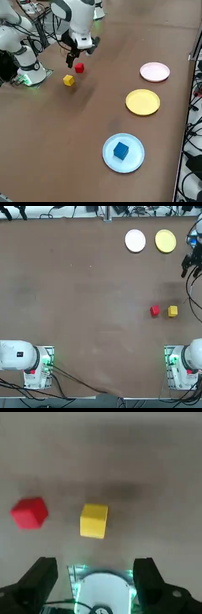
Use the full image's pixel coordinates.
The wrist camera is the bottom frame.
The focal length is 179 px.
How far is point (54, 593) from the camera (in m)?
0.610
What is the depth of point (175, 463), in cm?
31.0
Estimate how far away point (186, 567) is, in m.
0.463
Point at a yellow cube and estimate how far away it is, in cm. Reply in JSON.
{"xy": [93, 521], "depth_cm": 33.8}
